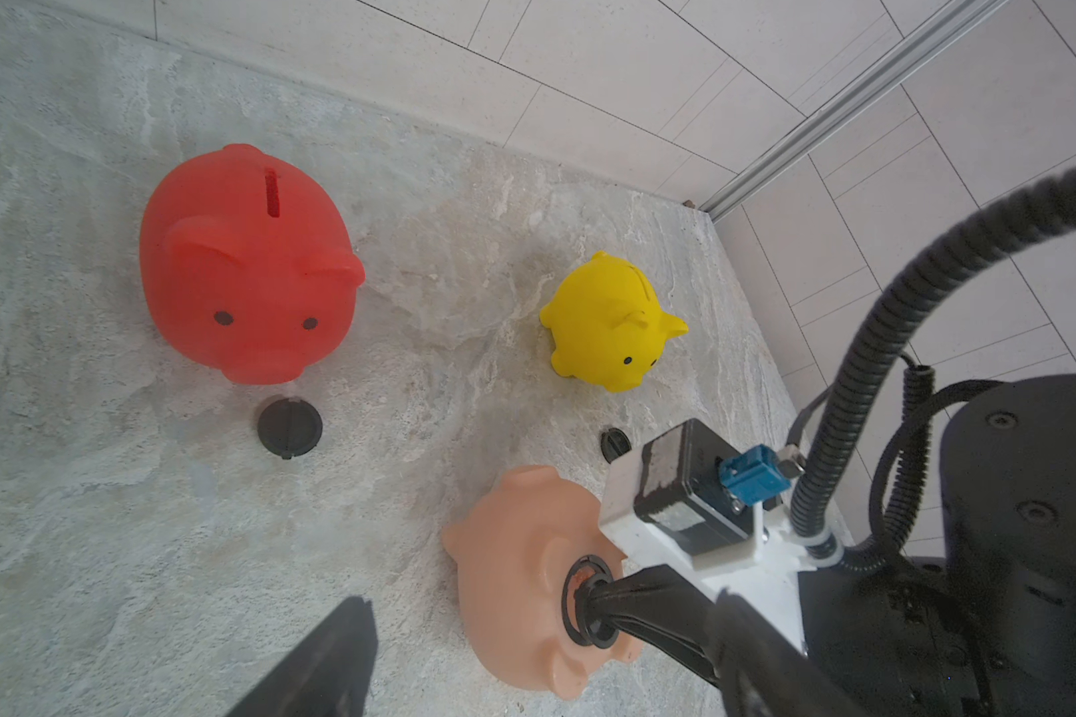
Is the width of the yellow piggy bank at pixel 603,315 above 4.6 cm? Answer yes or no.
yes
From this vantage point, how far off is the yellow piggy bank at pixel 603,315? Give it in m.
0.381
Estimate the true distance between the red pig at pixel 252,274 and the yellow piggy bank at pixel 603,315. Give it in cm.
25.2
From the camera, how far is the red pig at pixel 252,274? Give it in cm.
21.3
